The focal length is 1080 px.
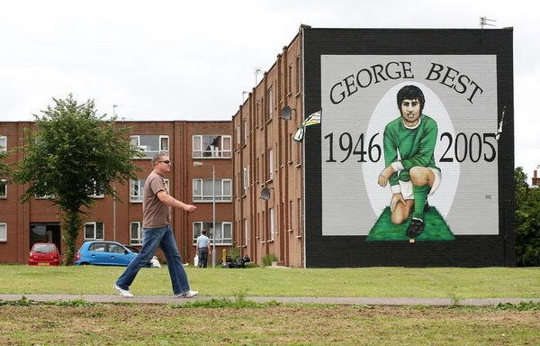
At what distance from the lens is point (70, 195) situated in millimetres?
44312

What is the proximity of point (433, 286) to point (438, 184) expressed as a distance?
2295 centimetres

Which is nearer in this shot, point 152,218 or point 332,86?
point 152,218

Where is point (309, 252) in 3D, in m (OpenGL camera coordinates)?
(1.57, -3.20, -43.19)

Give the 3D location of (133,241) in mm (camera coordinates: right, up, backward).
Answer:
(-9890, -4929, -78062)

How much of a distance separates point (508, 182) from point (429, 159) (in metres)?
3.57

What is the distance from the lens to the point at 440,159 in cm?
4334

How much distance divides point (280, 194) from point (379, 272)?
23.5m

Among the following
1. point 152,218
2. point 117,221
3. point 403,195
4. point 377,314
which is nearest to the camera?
point 377,314

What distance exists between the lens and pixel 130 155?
46.5 metres

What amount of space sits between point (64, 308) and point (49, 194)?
33015 mm

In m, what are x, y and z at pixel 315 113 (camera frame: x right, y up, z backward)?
(1.84, 2.38, -43.53)

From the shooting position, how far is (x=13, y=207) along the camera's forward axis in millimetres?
77375

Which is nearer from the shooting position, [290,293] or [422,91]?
[290,293]

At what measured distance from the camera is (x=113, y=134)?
4553 centimetres

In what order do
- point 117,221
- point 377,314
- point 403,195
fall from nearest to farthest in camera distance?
point 377,314 → point 403,195 → point 117,221

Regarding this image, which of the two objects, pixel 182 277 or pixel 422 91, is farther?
pixel 422 91

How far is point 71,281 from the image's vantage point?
21391 millimetres

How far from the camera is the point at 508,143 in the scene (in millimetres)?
44125

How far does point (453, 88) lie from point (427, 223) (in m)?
5.59

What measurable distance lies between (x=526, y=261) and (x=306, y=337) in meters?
40.9

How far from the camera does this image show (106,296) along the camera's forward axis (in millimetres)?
14695

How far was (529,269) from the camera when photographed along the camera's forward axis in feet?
103
